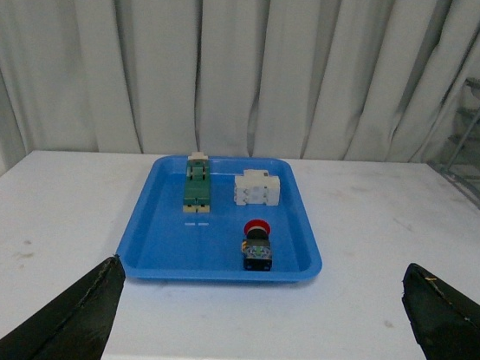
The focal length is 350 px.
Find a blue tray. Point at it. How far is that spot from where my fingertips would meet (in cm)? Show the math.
Where the fingertips would meet: at (257, 260), depth ≈ 10.2 cm
Blue tray: at (158, 244), depth ≈ 49.8 cm
Ahead = object depth − fingertip depth = 49.8 − 10.2 = 39.6 cm
Right of the fingertips ≈ -10.7 cm
Down from the fingertips ≈ 6.0 cm
Total distance = √(ahead² + right² + down²) = √(39.6² + (-10.7)² + 6.0²) = 41.5 cm
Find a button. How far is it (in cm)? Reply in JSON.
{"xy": [257, 247], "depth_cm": 45.1}
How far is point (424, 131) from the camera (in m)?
0.703
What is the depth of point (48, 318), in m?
0.072
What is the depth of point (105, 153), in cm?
75.1
